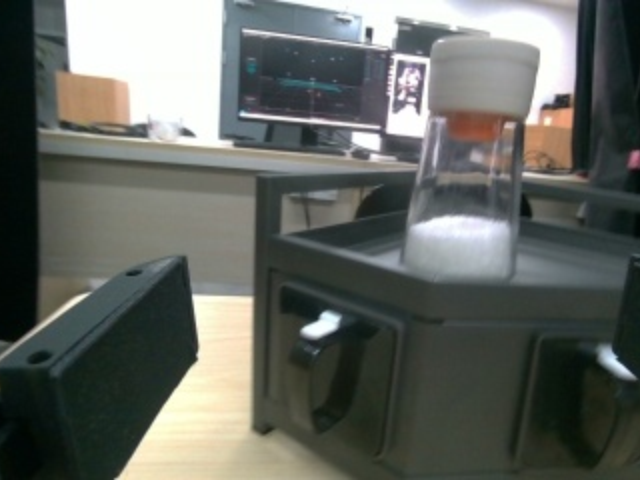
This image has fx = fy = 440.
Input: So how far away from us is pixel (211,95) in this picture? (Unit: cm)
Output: 333.3 cm
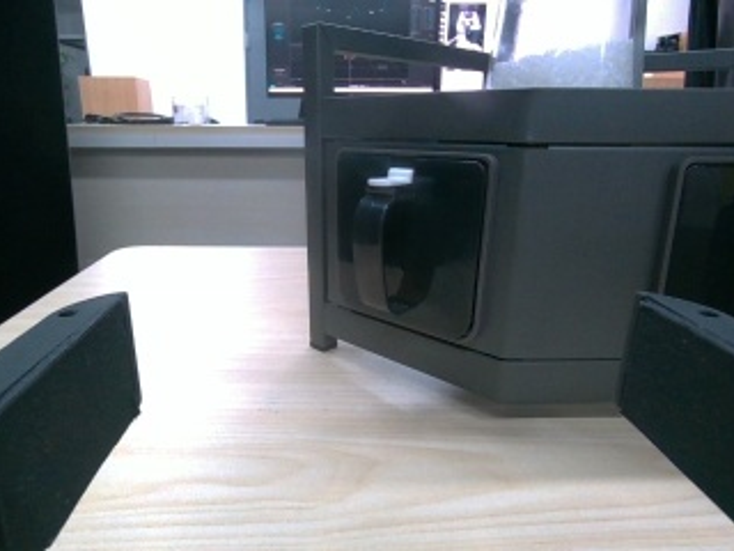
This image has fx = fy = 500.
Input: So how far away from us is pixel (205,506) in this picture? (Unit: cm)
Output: 11.9 cm
